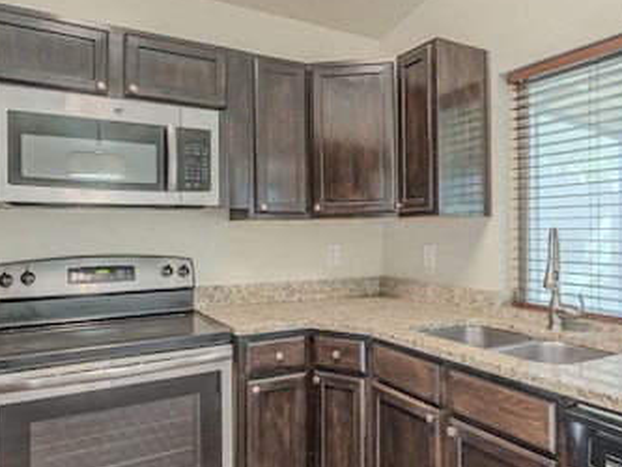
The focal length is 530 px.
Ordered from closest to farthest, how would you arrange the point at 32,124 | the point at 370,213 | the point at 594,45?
the point at 594,45
the point at 32,124
the point at 370,213

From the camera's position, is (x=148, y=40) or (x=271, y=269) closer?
(x=148, y=40)

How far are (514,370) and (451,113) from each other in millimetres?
1288

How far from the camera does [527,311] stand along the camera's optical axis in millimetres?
2241

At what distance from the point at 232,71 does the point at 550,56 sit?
1.43 m

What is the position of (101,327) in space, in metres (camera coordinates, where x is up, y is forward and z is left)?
(-0.39, 2.46, 0.85)

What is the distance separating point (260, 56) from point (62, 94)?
85cm

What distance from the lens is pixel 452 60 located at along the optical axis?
2.32 metres

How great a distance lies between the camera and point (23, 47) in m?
2.22

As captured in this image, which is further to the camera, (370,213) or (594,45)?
(370,213)

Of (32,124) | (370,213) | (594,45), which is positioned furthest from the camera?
(370,213)

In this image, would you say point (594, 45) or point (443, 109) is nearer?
point (594, 45)

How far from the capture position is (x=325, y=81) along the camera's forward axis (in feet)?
8.72

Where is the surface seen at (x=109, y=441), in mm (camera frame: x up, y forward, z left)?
(-725, 2040, 679)

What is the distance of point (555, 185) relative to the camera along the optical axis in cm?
215

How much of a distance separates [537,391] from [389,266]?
1.84 m

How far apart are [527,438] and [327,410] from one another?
1.06 metres

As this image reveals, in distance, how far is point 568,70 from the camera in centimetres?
205

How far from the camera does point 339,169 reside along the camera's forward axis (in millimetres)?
2653

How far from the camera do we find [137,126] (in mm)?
2354

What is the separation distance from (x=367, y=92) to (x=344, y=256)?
1.03m

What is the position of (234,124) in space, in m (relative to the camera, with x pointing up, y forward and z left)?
(0.51, 2.57, 0.33)

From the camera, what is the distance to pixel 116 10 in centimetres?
270
